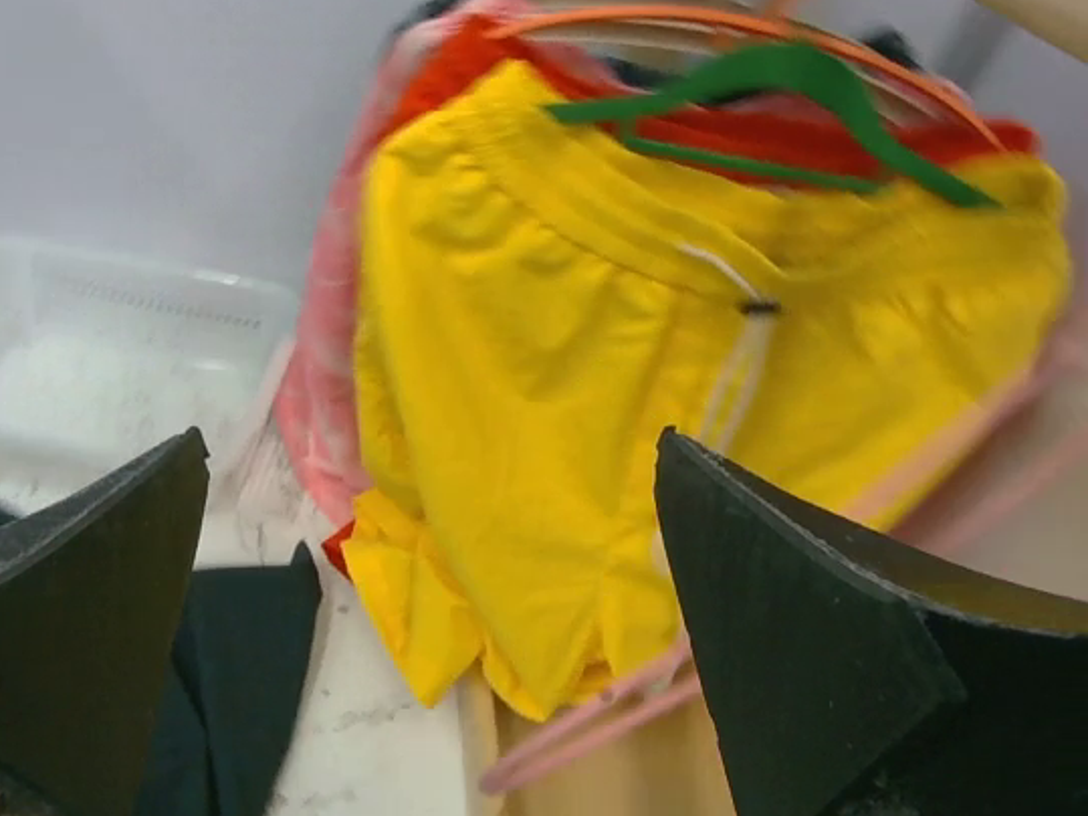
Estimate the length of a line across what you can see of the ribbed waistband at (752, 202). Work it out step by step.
Real span ≈ 33.9 cm
Endpoints: (462, 149), (1063, 260)
Span in the image = √((1063 - 462)² + (260 - 149)²) = 611 px
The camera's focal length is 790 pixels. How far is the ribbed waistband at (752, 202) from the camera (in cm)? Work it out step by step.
Depth = focal length × real span / span in the image = 790 × 33.9 / 611 = 43.8 cm
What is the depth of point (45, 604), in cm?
8.7
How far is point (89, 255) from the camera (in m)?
0.83
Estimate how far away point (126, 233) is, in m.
0.88
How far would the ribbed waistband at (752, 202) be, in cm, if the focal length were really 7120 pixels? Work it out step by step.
Depth = focal length × real span / span in the image = 7120 × 33.9 / 611 = 395.0 cm
